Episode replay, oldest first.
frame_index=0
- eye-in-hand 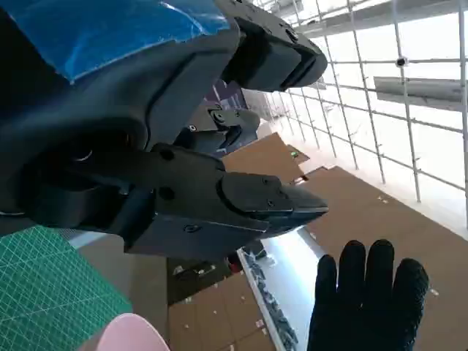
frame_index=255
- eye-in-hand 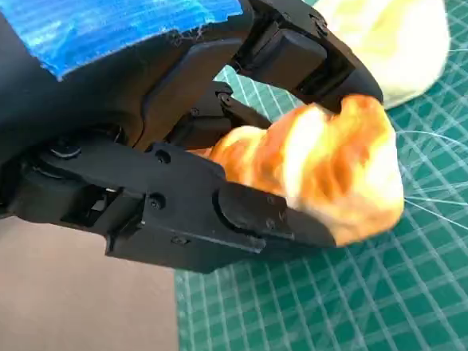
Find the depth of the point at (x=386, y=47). 13.8 centimetres
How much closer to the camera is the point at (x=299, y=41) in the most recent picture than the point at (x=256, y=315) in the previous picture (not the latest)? 193.1 centimetres
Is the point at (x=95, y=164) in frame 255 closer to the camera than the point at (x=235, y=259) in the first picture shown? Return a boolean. true
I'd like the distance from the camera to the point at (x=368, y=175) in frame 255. 10.3 centimetres
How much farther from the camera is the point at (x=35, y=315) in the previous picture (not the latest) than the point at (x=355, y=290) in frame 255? 19.3 centimetres
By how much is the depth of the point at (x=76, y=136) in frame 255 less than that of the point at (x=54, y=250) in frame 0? 33.3 centimetres
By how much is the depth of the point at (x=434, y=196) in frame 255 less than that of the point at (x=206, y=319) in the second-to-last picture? 202.4 centimetres
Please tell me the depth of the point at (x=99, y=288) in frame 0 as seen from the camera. 46.1 centimetres
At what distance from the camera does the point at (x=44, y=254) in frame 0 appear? 37.3 centimetres
